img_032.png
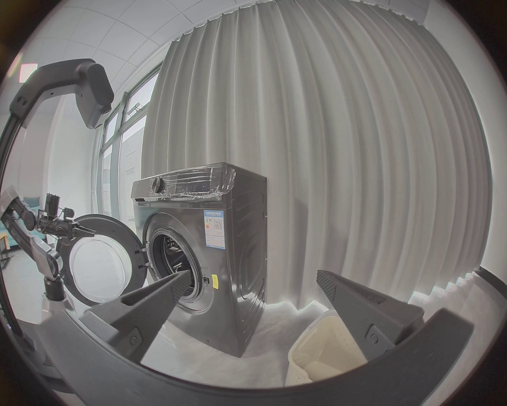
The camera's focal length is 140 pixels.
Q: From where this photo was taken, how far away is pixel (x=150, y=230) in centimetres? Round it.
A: 52
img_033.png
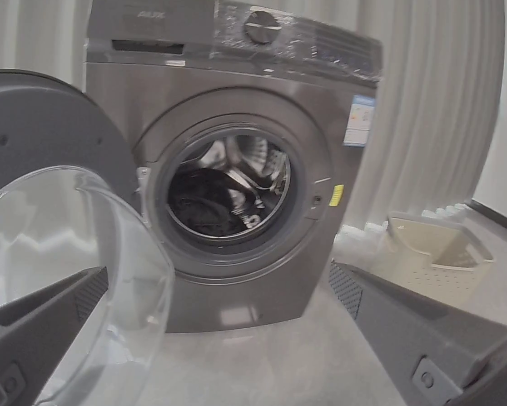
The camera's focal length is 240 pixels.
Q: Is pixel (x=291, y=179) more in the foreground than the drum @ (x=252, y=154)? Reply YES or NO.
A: YES.
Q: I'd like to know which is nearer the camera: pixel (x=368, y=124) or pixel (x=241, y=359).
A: pixel (x=368, y=124)
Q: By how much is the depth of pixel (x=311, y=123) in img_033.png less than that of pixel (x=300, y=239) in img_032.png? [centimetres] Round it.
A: 27
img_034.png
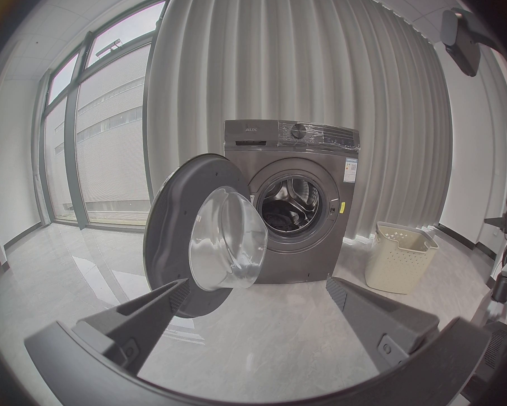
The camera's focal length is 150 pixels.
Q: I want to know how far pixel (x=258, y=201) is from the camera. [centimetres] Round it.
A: 63
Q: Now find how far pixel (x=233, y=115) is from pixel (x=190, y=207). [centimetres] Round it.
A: 84
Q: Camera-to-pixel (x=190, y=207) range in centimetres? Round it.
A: 26
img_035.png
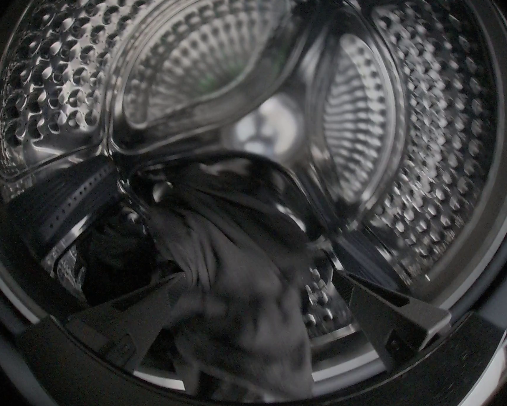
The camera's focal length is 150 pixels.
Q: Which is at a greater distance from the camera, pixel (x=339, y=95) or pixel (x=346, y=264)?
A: pixel (x=346, y=264)
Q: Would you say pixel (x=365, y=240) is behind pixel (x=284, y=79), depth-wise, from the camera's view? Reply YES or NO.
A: YES.
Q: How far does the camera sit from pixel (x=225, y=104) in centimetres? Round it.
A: 16
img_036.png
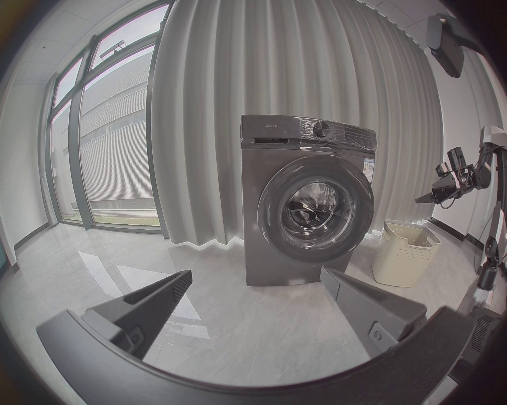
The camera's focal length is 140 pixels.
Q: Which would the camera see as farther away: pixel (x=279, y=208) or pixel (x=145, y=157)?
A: pixel (x=145, y=157)
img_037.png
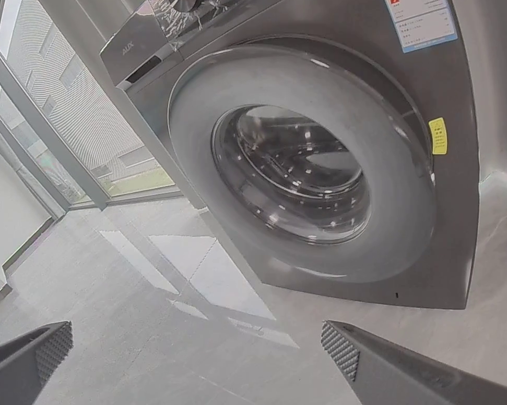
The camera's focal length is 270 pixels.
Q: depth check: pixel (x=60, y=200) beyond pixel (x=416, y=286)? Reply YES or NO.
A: YES.
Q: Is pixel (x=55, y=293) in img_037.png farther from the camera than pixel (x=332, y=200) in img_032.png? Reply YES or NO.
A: YES.
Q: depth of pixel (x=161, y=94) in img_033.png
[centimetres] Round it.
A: 34
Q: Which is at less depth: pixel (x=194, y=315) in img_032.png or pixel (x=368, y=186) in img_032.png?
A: pixel (x=194, y=315) in img_032.png
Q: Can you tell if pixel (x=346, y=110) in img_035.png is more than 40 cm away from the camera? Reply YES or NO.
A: NO.
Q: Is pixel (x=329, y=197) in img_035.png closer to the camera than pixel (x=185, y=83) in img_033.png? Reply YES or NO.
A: YES.
